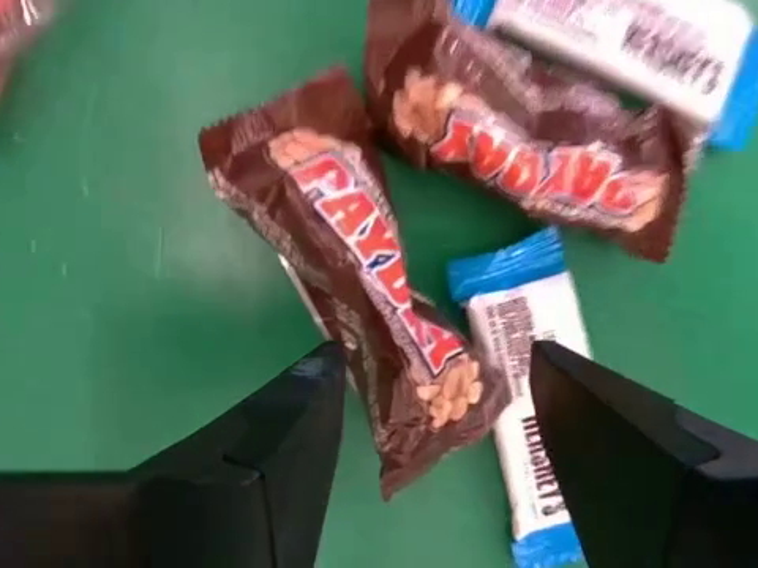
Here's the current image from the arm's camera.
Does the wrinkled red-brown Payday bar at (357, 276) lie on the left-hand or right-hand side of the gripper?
Left, judging by the image.

